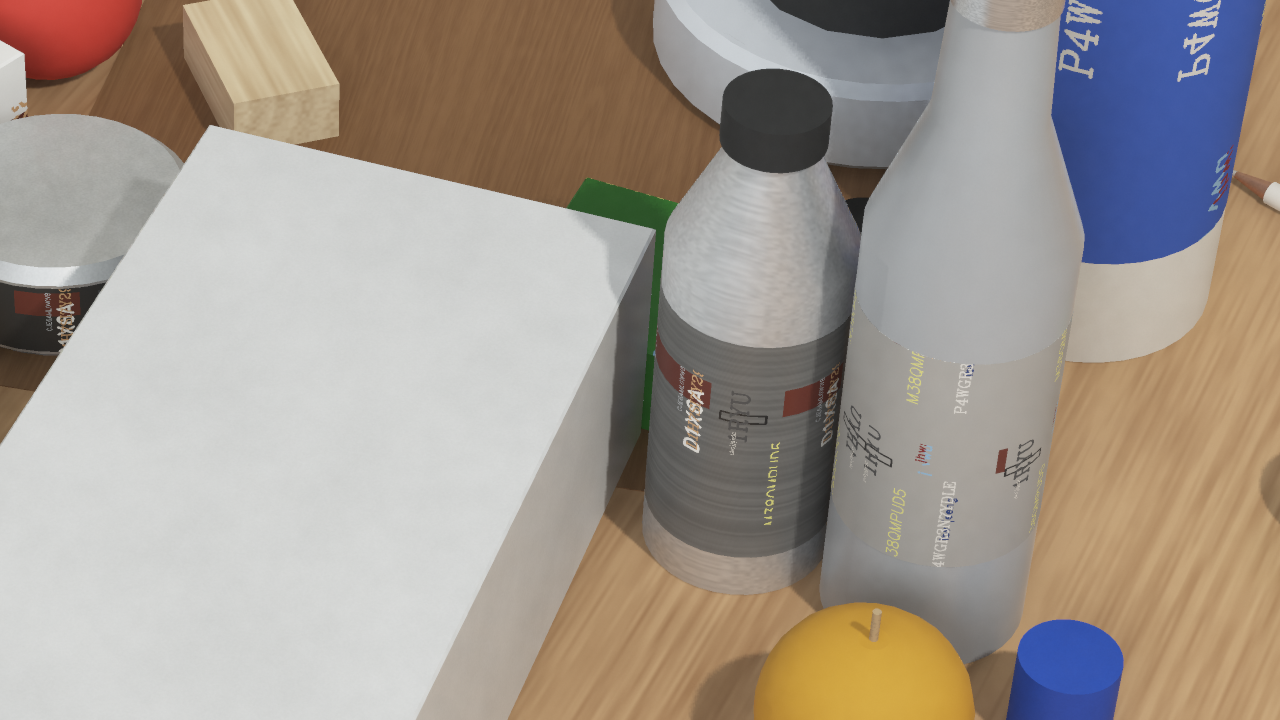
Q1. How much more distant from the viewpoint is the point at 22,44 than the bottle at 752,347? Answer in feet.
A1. The point at 22,44 is 0.7 feet farther back.

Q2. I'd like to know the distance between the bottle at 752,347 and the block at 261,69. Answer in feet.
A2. Somewhere around 0.9 feet.

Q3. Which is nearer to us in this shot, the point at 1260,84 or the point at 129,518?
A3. The point at 129,518, I think.

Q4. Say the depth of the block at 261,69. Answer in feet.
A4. It's roughly 4.3 feet from the lens.

